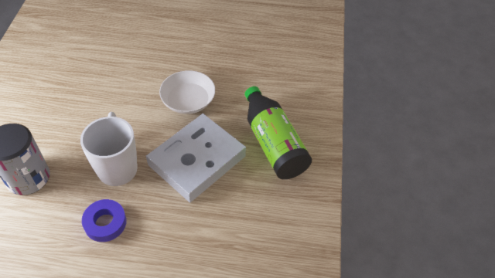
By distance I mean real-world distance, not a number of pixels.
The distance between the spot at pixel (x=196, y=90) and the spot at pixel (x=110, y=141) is 20.9cm.
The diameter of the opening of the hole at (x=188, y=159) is 2.6cm.
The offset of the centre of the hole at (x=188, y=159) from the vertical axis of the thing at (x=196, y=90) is 16.2cm.
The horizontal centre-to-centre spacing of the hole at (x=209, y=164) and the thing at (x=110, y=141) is 16.4cm.
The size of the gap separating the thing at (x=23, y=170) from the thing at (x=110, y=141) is 7.3cm.
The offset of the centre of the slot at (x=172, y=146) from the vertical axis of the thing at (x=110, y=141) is 10.2cm.
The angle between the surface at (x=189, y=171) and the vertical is 90 deg.
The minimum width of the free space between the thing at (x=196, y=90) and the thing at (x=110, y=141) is 9.6cm.
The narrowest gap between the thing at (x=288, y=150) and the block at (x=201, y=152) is 2.6cm.
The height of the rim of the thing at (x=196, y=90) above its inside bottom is 2.2cm.
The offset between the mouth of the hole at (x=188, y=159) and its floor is 2.4cm.
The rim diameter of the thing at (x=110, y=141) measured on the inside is 7.7cm.
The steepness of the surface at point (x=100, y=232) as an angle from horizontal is 1 deg.
